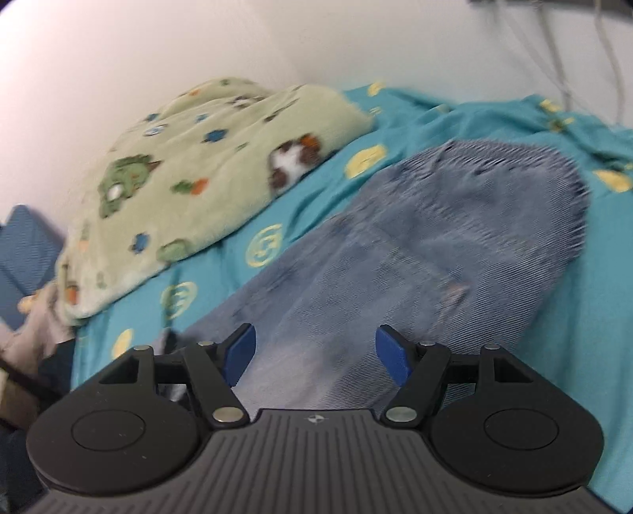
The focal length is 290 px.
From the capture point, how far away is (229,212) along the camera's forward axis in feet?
1.562

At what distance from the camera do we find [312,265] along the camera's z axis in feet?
0.981

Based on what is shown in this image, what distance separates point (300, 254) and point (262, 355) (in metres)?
0.117

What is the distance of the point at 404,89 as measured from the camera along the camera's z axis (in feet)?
1.839

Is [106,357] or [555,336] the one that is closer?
[555,336]

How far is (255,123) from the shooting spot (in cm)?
58.1

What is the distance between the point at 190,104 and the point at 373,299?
940 mm

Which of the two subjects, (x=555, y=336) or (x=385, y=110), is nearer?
(x=555, y=336)

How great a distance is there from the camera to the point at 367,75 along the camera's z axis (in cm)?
65.5

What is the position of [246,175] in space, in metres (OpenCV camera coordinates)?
(-0.118, -0.135, 0.470)

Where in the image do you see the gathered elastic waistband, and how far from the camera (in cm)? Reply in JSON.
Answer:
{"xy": [514, 157], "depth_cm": 16.4}

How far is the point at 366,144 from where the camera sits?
0.414 metres

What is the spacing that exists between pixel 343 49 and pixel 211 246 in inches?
23.76

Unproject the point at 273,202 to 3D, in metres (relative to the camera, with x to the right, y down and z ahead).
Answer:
(-0.069, -0.087, 0.467)

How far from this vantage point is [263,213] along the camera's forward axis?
0.469 metres

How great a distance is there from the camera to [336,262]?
22.6 centimetres

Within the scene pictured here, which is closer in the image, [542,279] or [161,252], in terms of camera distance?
[542,279]

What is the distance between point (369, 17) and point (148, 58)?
2.834ft
